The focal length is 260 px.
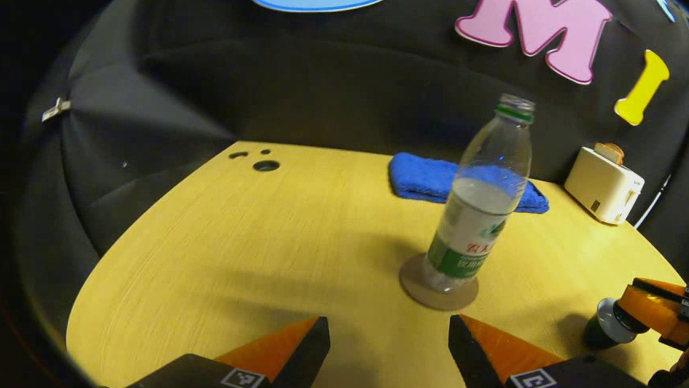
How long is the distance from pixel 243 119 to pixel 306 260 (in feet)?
1.330

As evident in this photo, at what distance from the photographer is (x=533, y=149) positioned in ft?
1.603

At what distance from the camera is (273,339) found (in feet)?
0.354

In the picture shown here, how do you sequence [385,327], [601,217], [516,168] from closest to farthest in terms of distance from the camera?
[516,168], [385,327], [601,217]

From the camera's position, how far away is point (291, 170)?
1.481 feet

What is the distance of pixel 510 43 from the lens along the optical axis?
1.077 ft

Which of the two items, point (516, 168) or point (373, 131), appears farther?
point (373, 131)

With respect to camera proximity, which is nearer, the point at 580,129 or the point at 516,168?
the point at 516,168

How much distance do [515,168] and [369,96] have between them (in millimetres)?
369

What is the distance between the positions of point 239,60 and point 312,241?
0.423m

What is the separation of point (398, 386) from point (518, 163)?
0.703 ft

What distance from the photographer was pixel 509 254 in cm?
28.3

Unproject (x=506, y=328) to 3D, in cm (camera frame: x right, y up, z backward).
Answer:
(15.3, -15.3, -18.1)

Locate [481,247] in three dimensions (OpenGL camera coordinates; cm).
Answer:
(11.5, -5.2, -18.9)

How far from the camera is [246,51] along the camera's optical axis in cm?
40.1

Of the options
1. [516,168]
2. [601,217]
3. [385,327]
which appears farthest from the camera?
[601,217]

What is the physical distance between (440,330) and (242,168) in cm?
42.0

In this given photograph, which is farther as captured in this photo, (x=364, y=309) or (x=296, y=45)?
(x=296, y=45)

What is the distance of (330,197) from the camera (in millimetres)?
380

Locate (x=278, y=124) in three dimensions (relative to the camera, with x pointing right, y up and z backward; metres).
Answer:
(-0.146, 0.167, -0.518)

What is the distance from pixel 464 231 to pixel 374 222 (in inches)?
6.22

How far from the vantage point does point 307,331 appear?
11.9 centimetres

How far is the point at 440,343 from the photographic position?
0.175 meters
